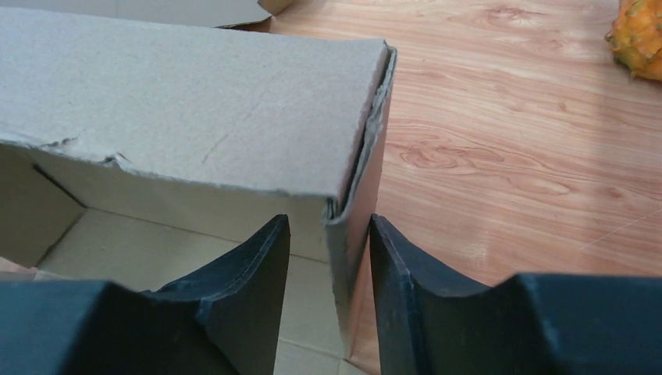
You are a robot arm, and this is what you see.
[request] If the pineapple were dragged vertically to the bottom of the photo, would the bottom-right quarter contain it?
[reply] yes
[request] Panning which way, right or left, would be a mistake if you want the pineapple centred in the shot?
[reply] left
[request] If the camera rolled a full turn around its lens axis, which side of the image would the box at (185, 130) be on, right or left?
[reply] left
[request] Where would you grab the box at (185, 130), its left or right side, to pull it out toward the nearest side edge of the image?
[reply] left
